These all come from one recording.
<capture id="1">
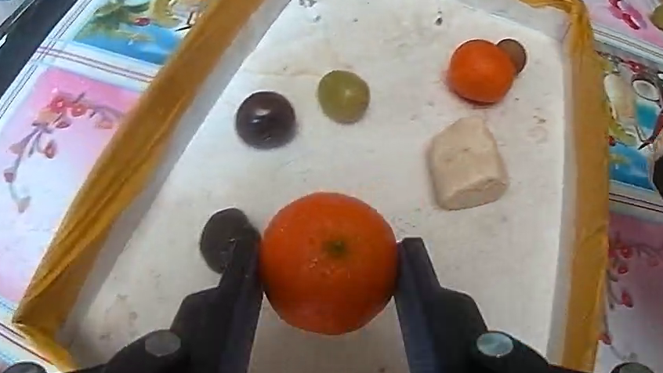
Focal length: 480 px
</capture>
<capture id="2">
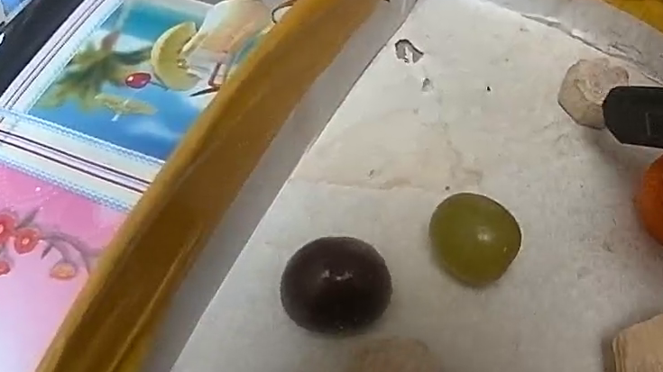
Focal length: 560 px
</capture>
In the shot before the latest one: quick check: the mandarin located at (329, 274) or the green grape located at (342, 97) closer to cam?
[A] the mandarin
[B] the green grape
A

